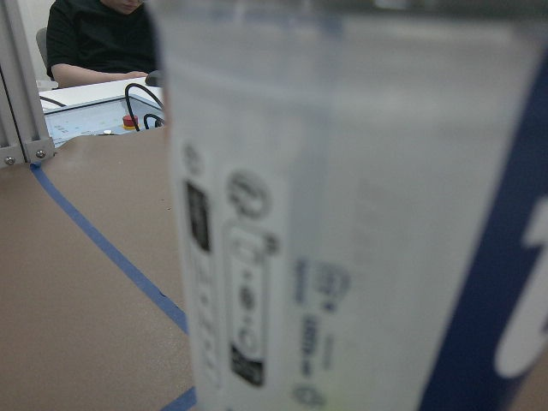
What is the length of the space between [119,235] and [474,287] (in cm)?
31.9

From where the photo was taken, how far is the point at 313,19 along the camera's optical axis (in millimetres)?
101

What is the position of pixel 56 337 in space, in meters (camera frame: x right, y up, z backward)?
(-0.142, -0.085, -0.258)

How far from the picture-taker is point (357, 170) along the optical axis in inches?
3.59

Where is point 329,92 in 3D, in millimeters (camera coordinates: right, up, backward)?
(13, 28, -96)

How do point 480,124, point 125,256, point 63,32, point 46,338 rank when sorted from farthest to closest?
point 63,32 > point 125,256 > point 46,338 > point 480,124

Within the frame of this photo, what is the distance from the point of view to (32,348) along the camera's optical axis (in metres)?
0.250

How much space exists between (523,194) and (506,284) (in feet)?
0.081

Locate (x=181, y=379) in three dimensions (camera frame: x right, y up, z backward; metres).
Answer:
(-0.055, -0.103, -0.236)

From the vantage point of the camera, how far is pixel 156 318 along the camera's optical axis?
0.275m

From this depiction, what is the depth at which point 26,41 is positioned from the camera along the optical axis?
0.421 m

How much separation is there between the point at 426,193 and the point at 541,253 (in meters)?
0.042

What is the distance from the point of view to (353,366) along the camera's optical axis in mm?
100

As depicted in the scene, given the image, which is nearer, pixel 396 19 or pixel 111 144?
pixel 396 19

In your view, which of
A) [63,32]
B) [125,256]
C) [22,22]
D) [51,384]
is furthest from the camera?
[63,32]

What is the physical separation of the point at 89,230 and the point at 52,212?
5.4 centimetres

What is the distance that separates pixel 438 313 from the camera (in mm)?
99

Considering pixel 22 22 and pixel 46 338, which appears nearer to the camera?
pixel 46 338

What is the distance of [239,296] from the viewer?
0.109 meters

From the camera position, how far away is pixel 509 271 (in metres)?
0.102

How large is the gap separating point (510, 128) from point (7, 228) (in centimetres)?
39.9

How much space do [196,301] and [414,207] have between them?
2.91 inches

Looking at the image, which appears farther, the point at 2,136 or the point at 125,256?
the point at 2,136
